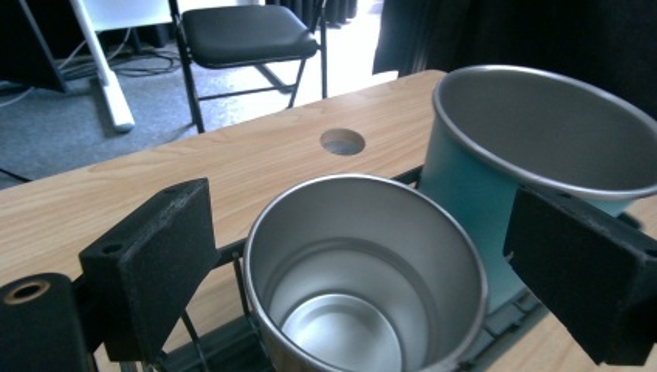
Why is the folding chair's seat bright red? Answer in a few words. It isn't red; it's black.
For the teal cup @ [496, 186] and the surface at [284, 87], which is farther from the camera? The surface at [284, 87].
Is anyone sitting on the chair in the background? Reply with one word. No
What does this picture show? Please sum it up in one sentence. Two empty metal cups, one teal on the outside, sit in a dark wire rack on a light wood table between black gripper fingers, with a folding chair in the background.
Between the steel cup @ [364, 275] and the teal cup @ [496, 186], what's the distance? 70 mm.
